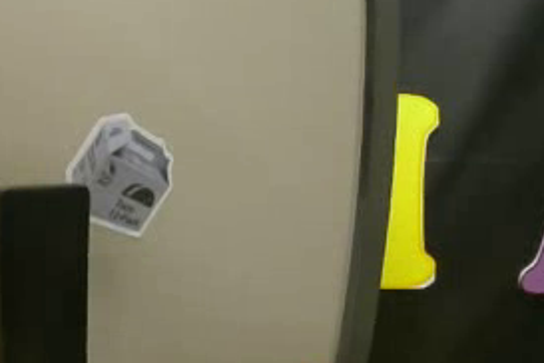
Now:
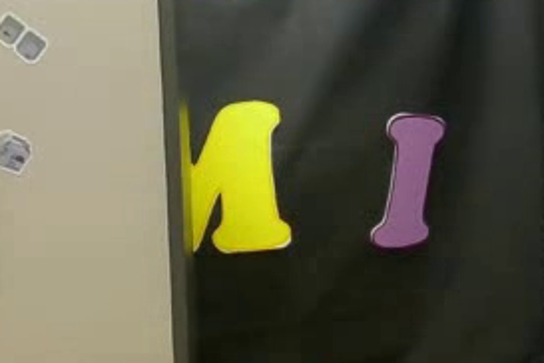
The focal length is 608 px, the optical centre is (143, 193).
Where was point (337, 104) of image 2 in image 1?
[506, 109]
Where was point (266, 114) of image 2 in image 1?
[424, 113]
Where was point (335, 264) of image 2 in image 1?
[474, 309]
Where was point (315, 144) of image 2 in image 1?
[477, 158]
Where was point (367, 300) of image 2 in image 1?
[497, 353]
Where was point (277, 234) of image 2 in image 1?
[421, 270]
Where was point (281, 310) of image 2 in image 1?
[412, 359]
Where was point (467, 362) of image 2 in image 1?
out of view
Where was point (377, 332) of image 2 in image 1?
out of view
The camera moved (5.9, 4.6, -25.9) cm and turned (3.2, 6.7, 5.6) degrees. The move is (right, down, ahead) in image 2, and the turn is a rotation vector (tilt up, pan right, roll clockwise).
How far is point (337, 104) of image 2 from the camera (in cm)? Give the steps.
Same point in image 1: (506, 109)
Lens distortion: too large to triangulate
Depth by eye ≈ 107.3 cm
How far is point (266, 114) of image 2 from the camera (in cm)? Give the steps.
Same point in image 1: (424, 113)
Lens distortion: too large to triangulate
Depth by eye ≈ 108.5 cm
